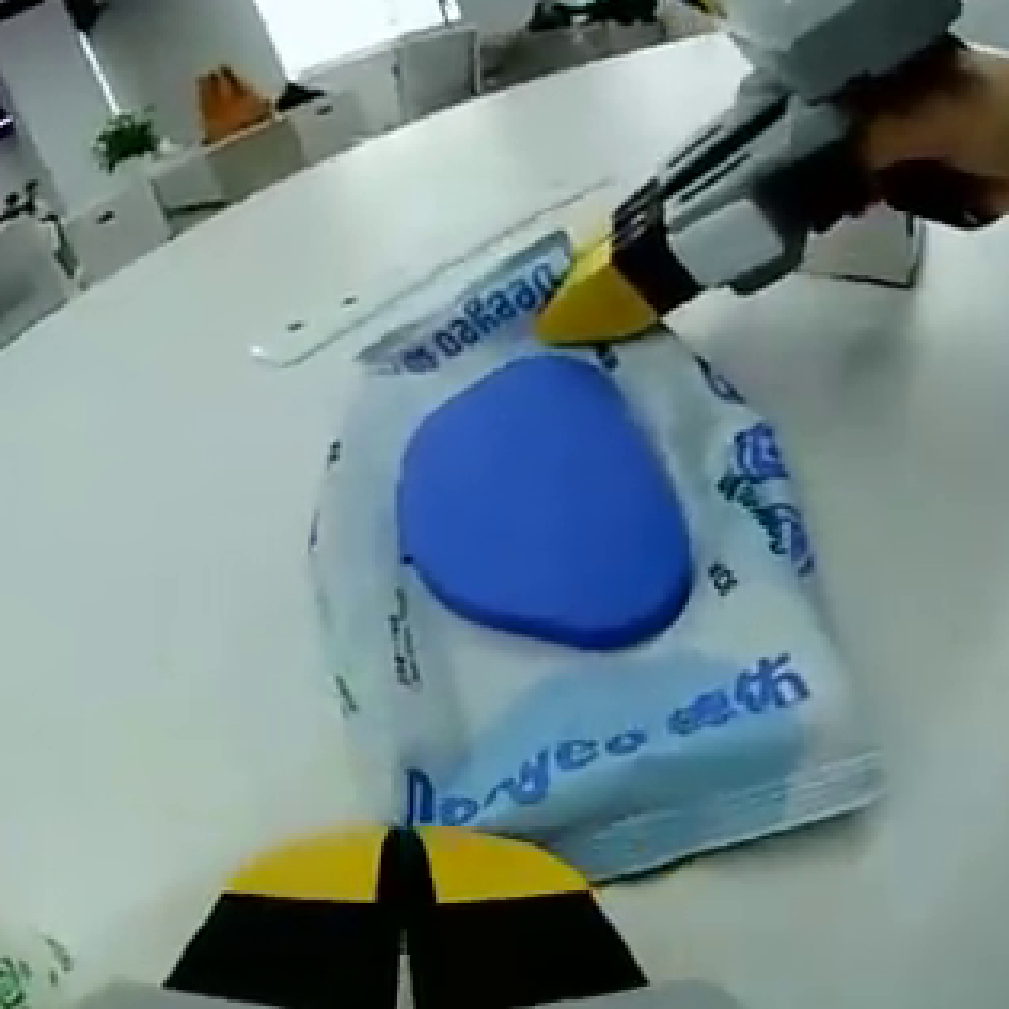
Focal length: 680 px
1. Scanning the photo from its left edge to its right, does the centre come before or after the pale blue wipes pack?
Before
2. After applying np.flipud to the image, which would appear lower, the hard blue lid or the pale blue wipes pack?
The hard blue lid
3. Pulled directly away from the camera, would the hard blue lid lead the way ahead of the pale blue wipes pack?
Yes
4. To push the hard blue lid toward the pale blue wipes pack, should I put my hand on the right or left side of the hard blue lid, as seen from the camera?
Left
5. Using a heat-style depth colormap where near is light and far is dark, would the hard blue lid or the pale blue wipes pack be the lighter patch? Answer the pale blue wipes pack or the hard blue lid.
The pale blue wipes pack
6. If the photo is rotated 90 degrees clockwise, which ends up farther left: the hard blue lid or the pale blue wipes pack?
The pale blue wipes pack
